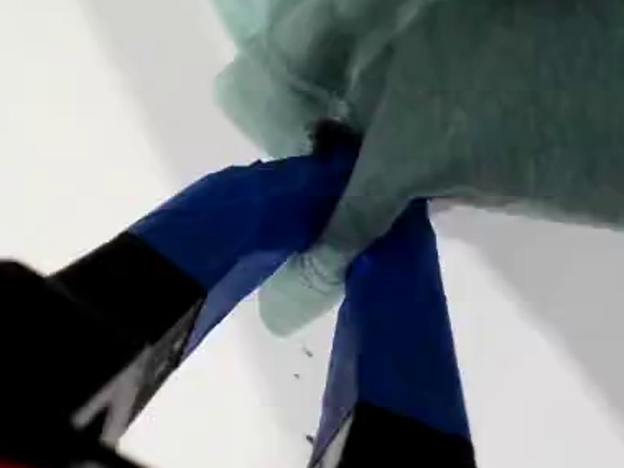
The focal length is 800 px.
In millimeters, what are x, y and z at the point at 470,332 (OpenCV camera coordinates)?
(40, 25, 199)

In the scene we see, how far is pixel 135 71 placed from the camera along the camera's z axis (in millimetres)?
223

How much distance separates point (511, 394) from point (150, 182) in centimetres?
12.1

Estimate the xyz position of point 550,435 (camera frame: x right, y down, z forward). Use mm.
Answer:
(61, 52, 203)

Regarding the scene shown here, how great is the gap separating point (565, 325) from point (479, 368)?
0.098 feet

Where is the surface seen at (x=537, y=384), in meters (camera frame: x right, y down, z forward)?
(0.056, 0.037, 0.196)

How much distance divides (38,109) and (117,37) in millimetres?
52

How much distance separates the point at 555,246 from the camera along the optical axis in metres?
0.17

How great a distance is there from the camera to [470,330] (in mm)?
199

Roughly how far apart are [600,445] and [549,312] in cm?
4.0

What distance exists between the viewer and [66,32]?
231mm

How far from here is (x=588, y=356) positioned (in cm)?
18.3

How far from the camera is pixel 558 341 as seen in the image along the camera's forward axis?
0.608ft

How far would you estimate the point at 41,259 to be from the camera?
30.3cm

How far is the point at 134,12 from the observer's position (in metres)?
0.21

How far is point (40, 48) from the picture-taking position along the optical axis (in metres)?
0.24

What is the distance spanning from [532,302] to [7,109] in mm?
179

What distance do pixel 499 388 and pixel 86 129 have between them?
14.3 cm
